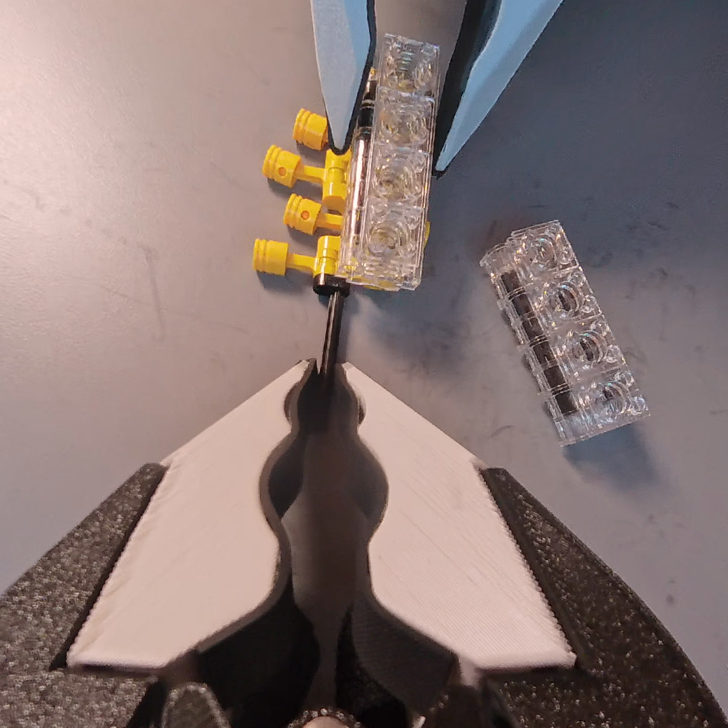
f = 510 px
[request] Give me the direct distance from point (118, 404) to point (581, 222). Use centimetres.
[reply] About 16.6 cm.
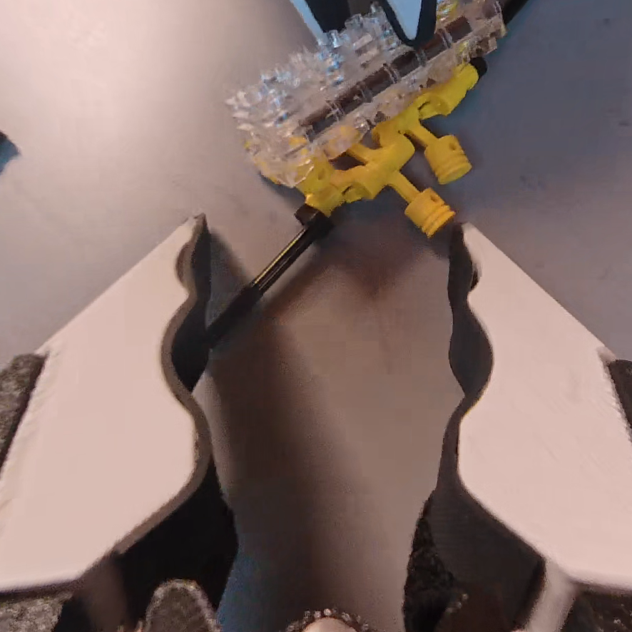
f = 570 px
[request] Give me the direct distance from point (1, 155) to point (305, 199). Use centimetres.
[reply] About 8.4 cm.
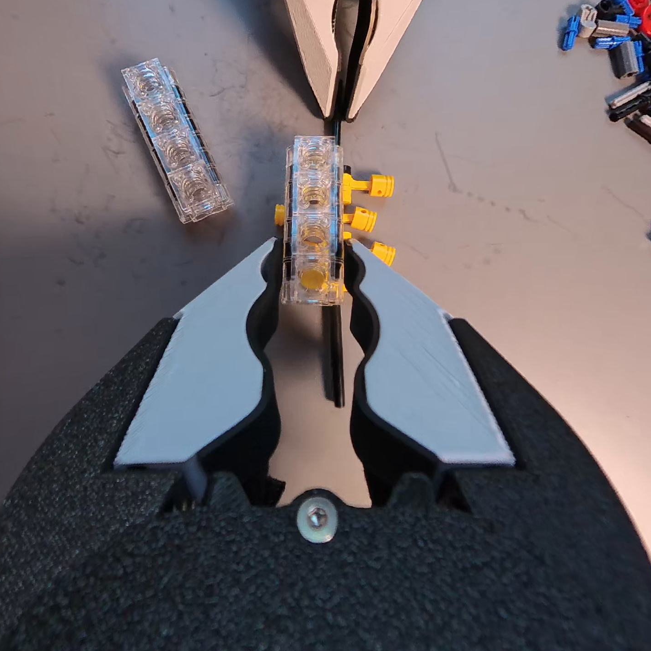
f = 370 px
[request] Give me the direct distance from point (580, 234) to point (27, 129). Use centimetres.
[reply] About 26.3 cm.
